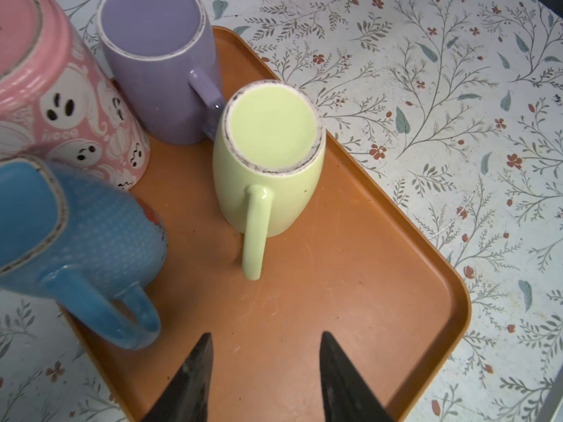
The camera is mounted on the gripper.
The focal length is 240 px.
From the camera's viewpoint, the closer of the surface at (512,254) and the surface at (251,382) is the surface at (251,382).
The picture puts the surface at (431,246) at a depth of 23 cm.
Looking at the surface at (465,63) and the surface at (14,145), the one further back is the surface at (465,63).
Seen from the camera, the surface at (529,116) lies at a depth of 31 cm.
